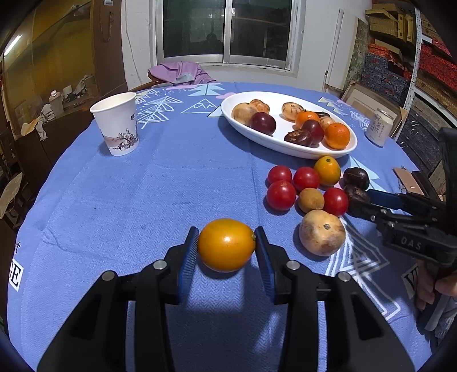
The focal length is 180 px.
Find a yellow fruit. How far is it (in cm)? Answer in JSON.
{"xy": [226, 240], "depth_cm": 10.1}
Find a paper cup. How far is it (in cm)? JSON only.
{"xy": [114, 115], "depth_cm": 18.3}
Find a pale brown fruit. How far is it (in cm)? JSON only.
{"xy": [321, 231], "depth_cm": 12.6}
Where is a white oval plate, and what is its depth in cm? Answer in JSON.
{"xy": [275, 142], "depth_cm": 20.2}
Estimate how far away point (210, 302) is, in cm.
11.0
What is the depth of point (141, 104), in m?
0.383
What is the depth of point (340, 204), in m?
0.154
